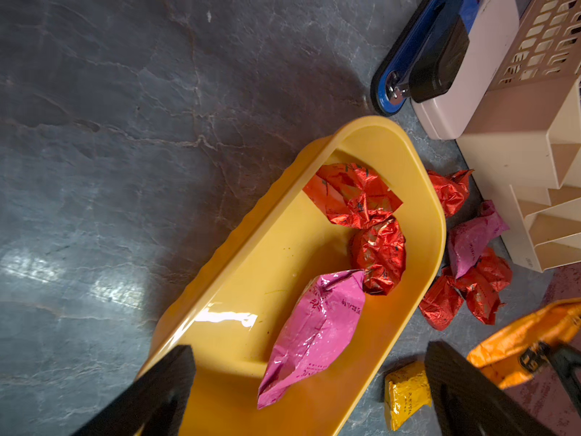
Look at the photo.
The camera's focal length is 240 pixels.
- the surface at (68, 344) camera range: 166 mm
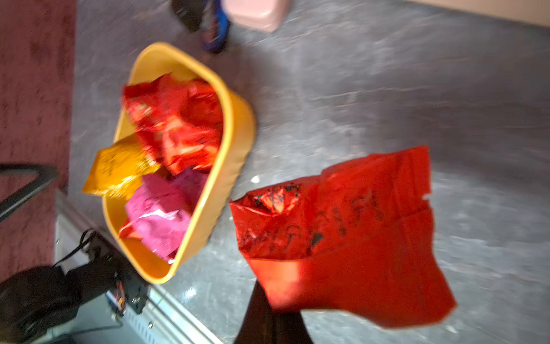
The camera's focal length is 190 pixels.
- the surface at (132, 137) camera range: 257 mm
